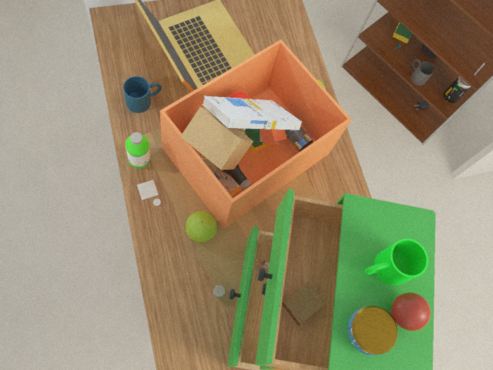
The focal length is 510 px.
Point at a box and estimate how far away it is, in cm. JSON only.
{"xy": [216, 139], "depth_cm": 124.3}
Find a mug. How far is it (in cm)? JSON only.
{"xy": [137, 91], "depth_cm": 154.8}
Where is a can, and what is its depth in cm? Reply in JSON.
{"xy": [372, 330], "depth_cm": 91.6}
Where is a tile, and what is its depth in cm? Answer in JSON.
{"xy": [147, 190], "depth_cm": 144.3}
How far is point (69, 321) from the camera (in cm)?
200.2
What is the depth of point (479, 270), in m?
2.301
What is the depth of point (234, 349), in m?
1.194
